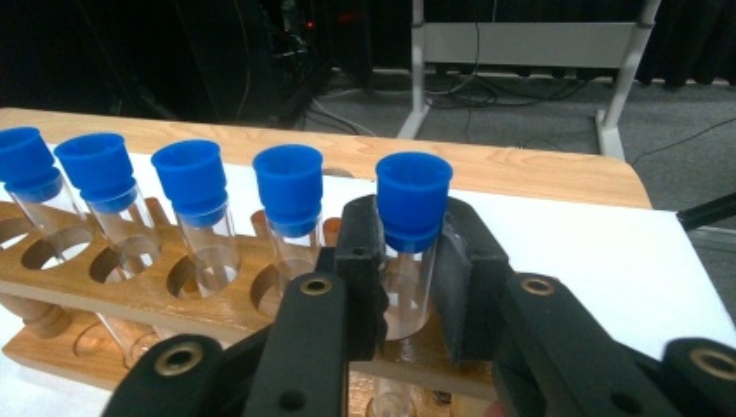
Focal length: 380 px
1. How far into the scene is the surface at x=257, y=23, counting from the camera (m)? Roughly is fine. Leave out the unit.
1.38
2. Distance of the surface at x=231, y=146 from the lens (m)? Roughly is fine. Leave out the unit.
0.39
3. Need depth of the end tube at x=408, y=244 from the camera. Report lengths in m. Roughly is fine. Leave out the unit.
0.07
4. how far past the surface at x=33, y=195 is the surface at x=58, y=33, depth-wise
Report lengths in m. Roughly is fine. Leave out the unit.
1.10
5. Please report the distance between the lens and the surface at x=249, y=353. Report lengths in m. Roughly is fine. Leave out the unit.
0.06
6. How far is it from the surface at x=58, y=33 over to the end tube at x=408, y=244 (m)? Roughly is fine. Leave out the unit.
1.63
